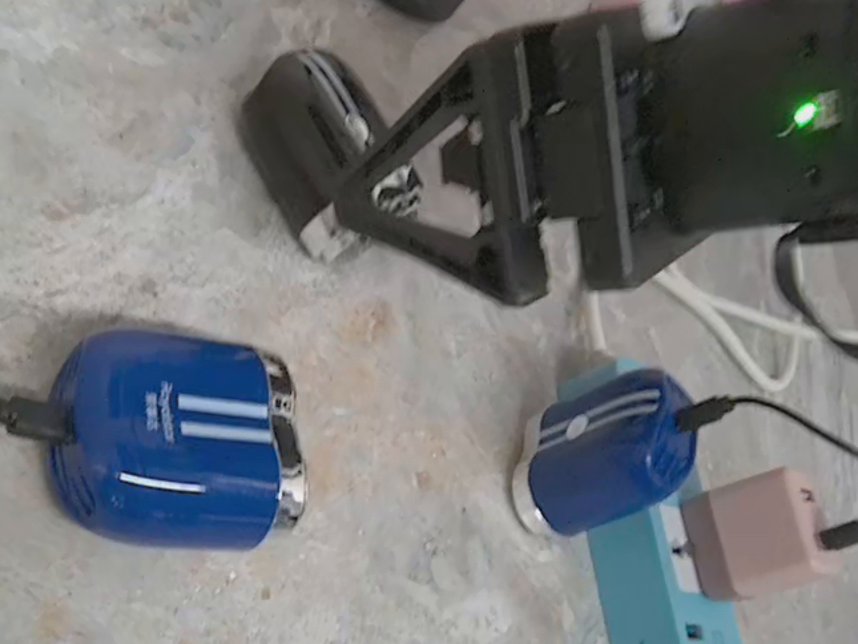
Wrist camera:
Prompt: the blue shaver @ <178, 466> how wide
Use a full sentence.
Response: The estimated width of the blue shaver @ <178, 466> is 63 mm.

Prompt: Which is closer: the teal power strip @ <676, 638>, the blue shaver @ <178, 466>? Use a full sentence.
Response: Of the two, the teal power strip @ <676, 638> and the blue shaver @ <178, 466>, the one nearest the camera is the blue shaver.

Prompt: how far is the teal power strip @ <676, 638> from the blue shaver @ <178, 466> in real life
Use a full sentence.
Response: The blue shaver @ <178, 466> and the teal power strip @ <676, 638> sit about 231 mm from each other.

